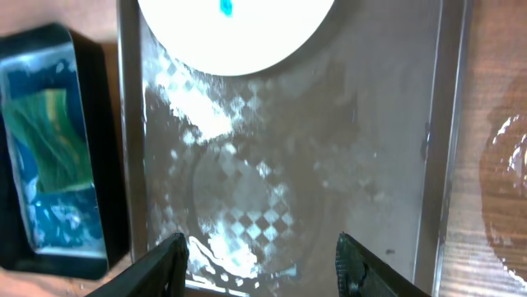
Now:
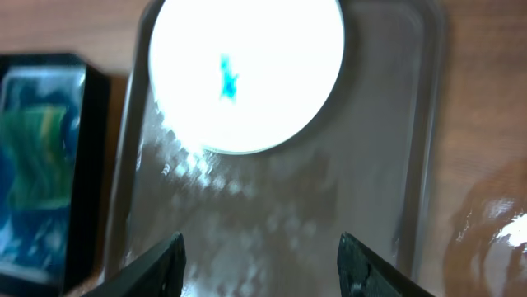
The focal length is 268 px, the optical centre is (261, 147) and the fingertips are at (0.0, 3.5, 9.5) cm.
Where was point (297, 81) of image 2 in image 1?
out of view
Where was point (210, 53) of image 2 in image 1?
out of view
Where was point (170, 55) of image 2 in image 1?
out of view
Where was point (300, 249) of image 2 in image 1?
[322, 170]
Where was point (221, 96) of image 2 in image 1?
[218, 13]
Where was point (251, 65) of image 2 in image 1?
out of view
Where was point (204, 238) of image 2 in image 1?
[222, 171]
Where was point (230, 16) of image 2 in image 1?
out of view
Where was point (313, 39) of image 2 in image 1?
out of view
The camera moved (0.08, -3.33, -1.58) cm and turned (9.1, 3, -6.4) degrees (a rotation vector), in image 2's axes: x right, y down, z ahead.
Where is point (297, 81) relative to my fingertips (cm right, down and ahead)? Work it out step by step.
Match in image 1: out of view, so can't triangulate
Estimated depth ~ 24.7 cm
Right of the camera = (x - centre x) * depth / focal length = (297 - 261) * 24.7 / 268 = 3.3 cm
Down from the camera = (y - centre y) * depth / focal length = (81 - 147) * 24.7 / 268 = -6.1 cm
From the fingertips = (right, down, depth) - fingertips = (3.3, -6.1, 24.7) - (0.0, 3.5, 9.5) = (3.3, -9.6, 15.2) cm
Between the fingers? no
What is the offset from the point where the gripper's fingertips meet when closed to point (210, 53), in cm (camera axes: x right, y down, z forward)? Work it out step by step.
Match in image 1: out of view, so can't triangulate
Estimated depth ~ 27.4 cm
Right of the camera = (x - centre x) * depth / focal length = (210 - 261) * 27.4 / 268 = -5.2 cm
Down from the camera = (y - centre y) * depth / focal length = (53 - 147) * 27.4 / 268 = -9.6 cm
From the fingertips = (right, down, depth) - fingertips = (-5.2, -9.6, 27.4) - (0.0, 3.5, 9.5) = (-5.2, -13.1, 17.9) cm
Between the fingers? no
